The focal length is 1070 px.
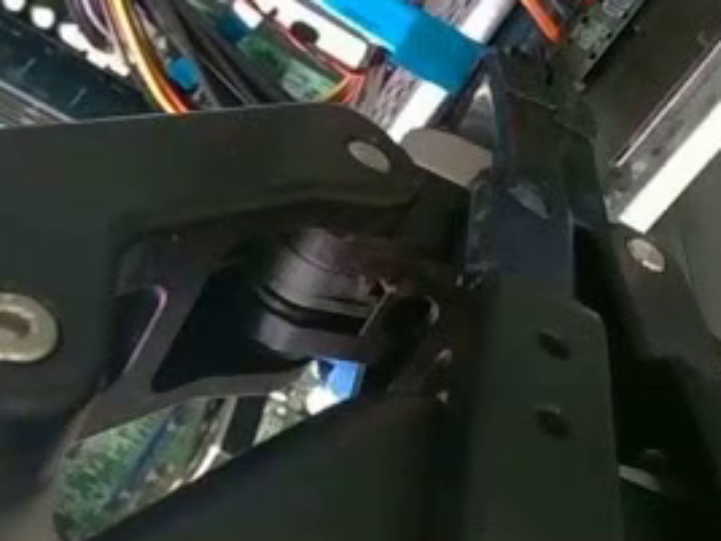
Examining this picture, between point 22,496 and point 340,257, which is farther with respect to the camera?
point 340,257

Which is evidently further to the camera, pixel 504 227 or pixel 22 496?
pixel 504 227

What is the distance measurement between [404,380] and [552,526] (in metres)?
0.03

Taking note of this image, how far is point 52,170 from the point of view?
9.2 centimetres

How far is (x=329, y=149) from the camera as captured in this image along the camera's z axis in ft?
0.37

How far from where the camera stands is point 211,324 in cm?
11.1

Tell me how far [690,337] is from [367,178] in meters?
0.04

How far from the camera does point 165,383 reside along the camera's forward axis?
0.11 m

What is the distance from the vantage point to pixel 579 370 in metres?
0.09

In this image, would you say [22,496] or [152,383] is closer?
[22,496]

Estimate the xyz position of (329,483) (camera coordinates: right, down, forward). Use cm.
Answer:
(-0.2, 1.5, 8.0)

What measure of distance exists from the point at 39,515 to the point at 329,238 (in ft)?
0.14

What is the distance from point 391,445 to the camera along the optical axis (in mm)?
86

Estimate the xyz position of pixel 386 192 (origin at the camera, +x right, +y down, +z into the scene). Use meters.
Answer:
(0.003, -0.008, 0.113)

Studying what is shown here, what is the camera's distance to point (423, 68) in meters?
0.16

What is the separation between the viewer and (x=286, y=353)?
11.4 centimetres

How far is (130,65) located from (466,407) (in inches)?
7.91

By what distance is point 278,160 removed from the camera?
10.7 cm

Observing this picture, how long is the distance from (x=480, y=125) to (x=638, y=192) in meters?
0.04

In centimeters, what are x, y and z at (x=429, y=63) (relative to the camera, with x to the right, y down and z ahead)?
(1.1, -3.2, 16.3)
